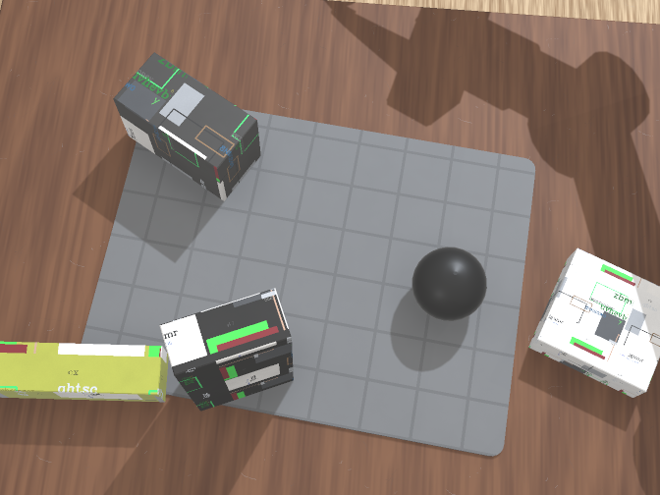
how far away is the box at x=189, y=126 from the camera in this shot
Roughly is fine. Somewhere near 31 inches.
Please tell me the depth of the ball at x=449, y=284 as seen from the camera. Roughly is fine. The depth is 30 inches.
Checking: how far is pixel x=390, y=391 from my camera right now? Roughly is fine. Around 32 inches.
Need depth of pixel x=438, y=224 from the camera. Roughly is fine. 34 inches from the camera.
Find out if pixel x=498, y=345 is farther than 50 inches from the camera
Yes or no? No
Report the point-to-point distance between the ball at x=449, y=284 and the box at x=189, y=126. Roughly is fine. They're about 11 inches apart.
Please verify whether the lens is less than 12 inches from pixel x=11, y=362. Yes or no? No
